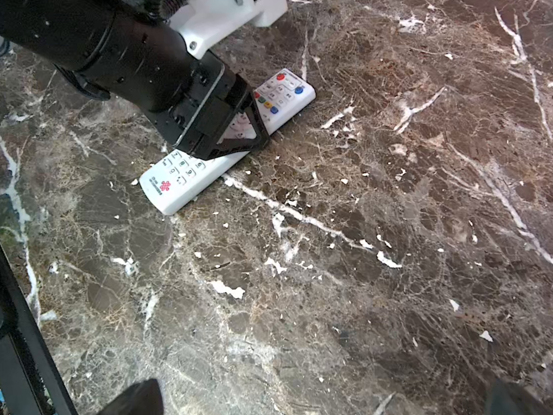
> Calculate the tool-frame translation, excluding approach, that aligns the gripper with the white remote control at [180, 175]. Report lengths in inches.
5.0 in left and 1.1 in down
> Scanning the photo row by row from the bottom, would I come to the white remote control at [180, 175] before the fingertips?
no
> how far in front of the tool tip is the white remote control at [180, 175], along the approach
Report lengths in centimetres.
23.5 cm
